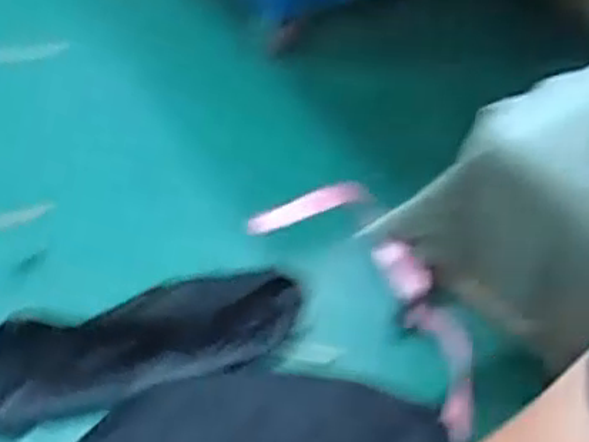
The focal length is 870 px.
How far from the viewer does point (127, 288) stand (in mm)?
2429

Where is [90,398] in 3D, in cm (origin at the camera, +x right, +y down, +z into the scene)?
(-23.8, 20.8, 100.8)

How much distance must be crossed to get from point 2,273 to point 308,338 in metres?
0.46

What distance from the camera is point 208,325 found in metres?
1.08

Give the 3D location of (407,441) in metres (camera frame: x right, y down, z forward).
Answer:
(0.132, 0.261, 1.046)

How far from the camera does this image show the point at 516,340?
106.5cm

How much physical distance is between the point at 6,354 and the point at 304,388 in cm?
35.6

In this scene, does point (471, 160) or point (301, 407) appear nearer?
point (471, 160)

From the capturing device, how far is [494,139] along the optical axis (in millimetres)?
861

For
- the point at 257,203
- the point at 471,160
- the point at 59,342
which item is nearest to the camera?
the point at 471,160

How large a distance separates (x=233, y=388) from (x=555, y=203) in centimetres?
43.2

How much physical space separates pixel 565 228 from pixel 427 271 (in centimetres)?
23.3

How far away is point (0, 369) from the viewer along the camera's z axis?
0.98 metres

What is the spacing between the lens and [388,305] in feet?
3.69

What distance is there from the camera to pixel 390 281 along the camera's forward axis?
44.60 inches

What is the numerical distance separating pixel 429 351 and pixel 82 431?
1.428ft

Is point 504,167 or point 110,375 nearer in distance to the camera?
point 504,167

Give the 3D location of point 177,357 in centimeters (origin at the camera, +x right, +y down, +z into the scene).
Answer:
(-14.3, 16.6, 105.8)

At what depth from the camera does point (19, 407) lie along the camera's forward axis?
100.0 cm

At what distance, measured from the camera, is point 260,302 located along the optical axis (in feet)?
3.60

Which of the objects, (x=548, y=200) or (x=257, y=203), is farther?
(x=257, y=203)

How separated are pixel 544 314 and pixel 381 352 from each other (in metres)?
0.20

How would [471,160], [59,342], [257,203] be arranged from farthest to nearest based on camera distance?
1. [257,203]
2. [59,342]
3. [471,160]
